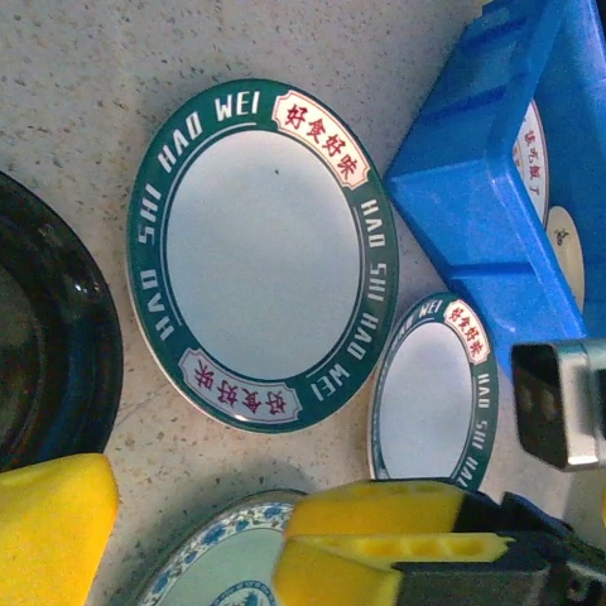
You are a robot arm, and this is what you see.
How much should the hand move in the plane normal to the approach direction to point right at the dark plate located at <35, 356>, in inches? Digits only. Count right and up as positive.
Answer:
[-4.7, -1.1]
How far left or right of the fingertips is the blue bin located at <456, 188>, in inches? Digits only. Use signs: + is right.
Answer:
+2.3
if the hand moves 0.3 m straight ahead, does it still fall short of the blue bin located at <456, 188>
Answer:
no
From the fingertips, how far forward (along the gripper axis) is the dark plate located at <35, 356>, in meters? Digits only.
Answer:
0.082
